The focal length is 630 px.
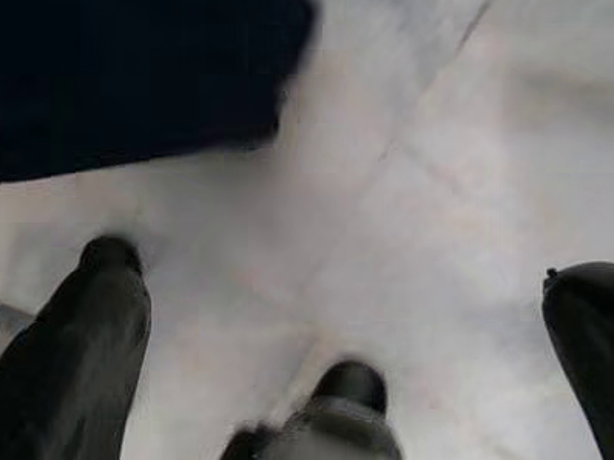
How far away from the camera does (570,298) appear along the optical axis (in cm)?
9.8

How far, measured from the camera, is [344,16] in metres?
0.58

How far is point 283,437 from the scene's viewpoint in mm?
267

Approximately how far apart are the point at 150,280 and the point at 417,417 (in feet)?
0.92

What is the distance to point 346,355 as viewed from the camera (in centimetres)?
57.5

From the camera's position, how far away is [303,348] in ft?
1.89

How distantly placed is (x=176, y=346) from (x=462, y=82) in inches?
14.22

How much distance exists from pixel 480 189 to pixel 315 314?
0.19 meters

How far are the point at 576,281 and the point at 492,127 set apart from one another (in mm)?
501

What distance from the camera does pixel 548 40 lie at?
57.4 centimetres

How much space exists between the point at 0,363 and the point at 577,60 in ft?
1.96

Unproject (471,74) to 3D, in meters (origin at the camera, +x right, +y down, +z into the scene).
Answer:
(0.147, -0.140, 0.576)

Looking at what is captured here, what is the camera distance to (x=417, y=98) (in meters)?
0.58

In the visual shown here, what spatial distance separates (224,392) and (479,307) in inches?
9.74

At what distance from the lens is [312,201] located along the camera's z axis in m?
0.58

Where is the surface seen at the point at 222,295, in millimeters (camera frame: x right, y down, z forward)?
(-81, 63, 581)

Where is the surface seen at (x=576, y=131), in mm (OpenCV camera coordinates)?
(236, -86, 570)

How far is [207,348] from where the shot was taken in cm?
58.0
